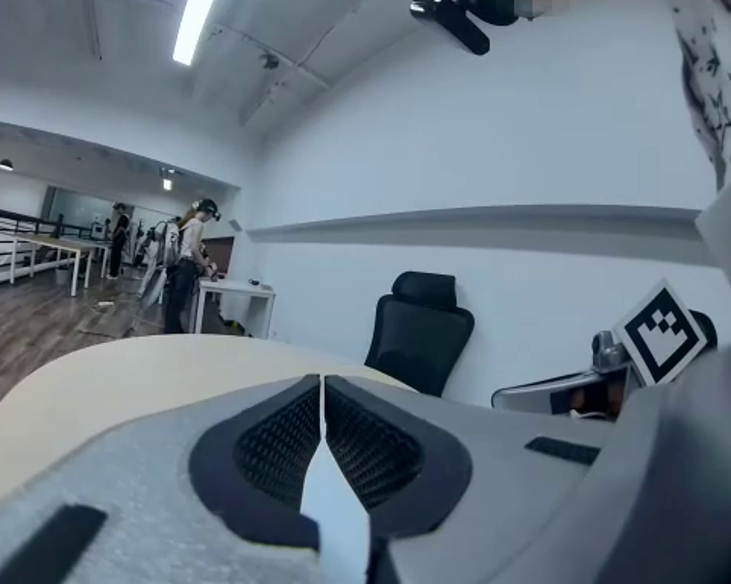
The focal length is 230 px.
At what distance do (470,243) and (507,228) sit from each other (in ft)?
0.62

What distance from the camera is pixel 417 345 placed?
3.758 ft

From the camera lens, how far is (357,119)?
60.82 inches

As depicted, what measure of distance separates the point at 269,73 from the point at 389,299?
2.85m

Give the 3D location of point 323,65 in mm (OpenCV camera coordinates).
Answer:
(-304, -2205, 1594)

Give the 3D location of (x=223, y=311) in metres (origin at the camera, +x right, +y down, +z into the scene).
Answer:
(-2.293, 0.375, 3.300)

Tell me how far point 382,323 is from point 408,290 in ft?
0.77

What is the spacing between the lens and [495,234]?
1048 millimetres

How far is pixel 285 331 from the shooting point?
2179mm

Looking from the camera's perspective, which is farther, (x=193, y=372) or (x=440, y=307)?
(x=440, y=307)

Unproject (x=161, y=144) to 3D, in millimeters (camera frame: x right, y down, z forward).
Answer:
(-2580, -1888, 1850)

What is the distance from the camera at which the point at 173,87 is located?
169.9 centimetres

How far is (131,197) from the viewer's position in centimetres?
268.4

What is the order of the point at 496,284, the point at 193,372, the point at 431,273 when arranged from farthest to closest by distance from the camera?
the point at 431,273, the point at 496,284, the point at 193,372

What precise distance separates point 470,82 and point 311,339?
2114 mm

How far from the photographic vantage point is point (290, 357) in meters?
0.78

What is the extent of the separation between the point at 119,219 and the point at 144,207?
0.64 metres

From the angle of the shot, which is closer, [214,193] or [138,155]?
[138,155]

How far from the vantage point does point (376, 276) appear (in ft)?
4.95

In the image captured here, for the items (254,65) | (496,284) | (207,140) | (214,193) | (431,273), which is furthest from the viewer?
(214,193)

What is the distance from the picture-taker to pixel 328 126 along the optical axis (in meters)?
1.79

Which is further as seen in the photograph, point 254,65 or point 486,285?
point 254,65

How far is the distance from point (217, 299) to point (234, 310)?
51.58 inches
